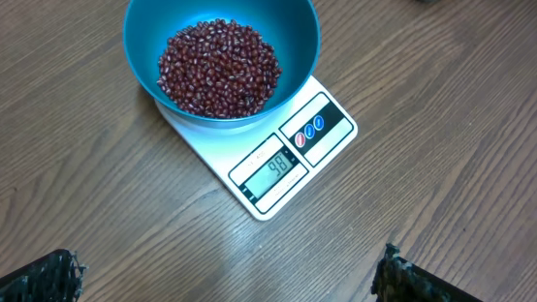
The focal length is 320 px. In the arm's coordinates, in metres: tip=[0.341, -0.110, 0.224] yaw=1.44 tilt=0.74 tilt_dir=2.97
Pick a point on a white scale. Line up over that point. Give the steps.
White scale: pixel (266, 156)
Going straight down, the gripper lands at: (220, 254)
Gap right in the picture ≈ 0.045 m
Gap up in the picture ≈ 0.099 m
Picture right, in the arm's axes = (cos(yaw), sin(yaw)) = (cos(1.44), sin(1.44)) = (0.130, 0.991)
Picture up, in the arm's axes = (-sin(yaw), cos(yaw)) = (-0.991, 0.130)
Move = gap right × picture right + gap up × picture up = 0.045 × (0.130, 0.991) + 0.099 × (-0.991, 0.130) = (-0.092, 0.057) m
Target = tip + move = (0.341, -0.110) + (-0.092, 0.057) = (0.249, -0.053) m
Length of the move = √((-0.092)² + 0.057²) = 0.108 m
Lined up already (within 0.02 m)? 0.108 ≥ 0.02, so no
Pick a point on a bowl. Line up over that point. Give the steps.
Bowl: pixel (270, 6)
Going straight down, the gripper lands at: (220, 254)
Gap right in the picture ≈ 0.046 m
Gap up in the picture ≈ 0.241 m
Picture right, in the arm's axes = (cos(yaw), sin(yaw)) = (cos(1.44), sin(1.44)) = (0.130, 0.991)
Picture up, in the arm's axes = (-sin(yaw), cos(yaw)) = (-0.991, 0.130)
Move = gap right × picture right + gap up × picture up = 0.046 × (0.130, 0.991) + 0.241 × (-0.991, 0.130) = (-0.233, 0.077) m
Target = tip + move = (0.341, -0.110) + (-0.233, 0.077) = (0.108, -0.033) m
Length of the move = √((-0.233)² + 0.077²) = 0.245 m
Lined up already (within 0.02 m)? 0.245 ≥ 0.02, so no
